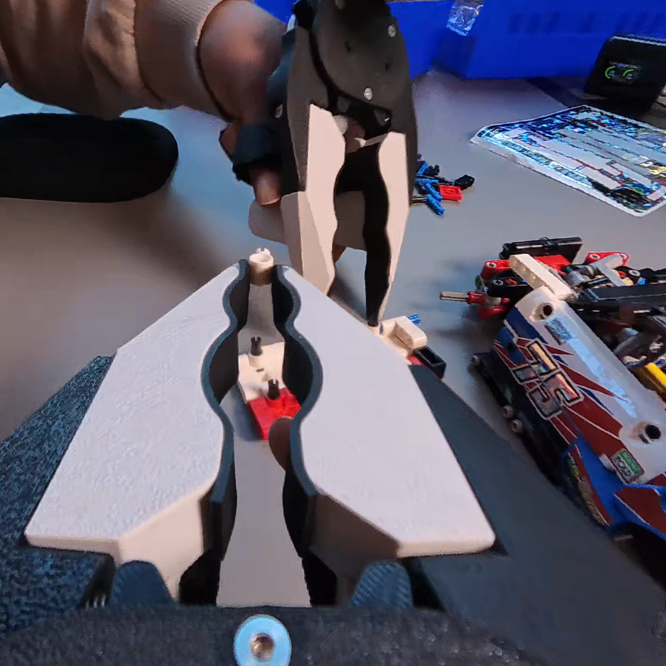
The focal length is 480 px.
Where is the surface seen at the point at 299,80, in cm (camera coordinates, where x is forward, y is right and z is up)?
(20.9, -1.7, 11.3)

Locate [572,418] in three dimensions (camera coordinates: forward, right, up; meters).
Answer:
(0.211, 0.093, -0.034)

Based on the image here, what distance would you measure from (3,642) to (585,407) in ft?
0.671

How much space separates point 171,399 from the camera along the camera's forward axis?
0.083 m

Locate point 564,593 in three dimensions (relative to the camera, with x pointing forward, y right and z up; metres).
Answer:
(0.064, 0.027, -0.031)

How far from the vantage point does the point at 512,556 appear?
67mm

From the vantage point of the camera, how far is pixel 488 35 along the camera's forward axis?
22.83 inches

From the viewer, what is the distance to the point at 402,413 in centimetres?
8.7

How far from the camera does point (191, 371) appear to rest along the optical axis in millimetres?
89

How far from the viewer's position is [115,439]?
0.244 feet

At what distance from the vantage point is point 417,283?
30.6 centimetres

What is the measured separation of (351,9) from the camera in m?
0.226

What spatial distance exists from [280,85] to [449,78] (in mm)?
490

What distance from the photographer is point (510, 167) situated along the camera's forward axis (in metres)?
0.442
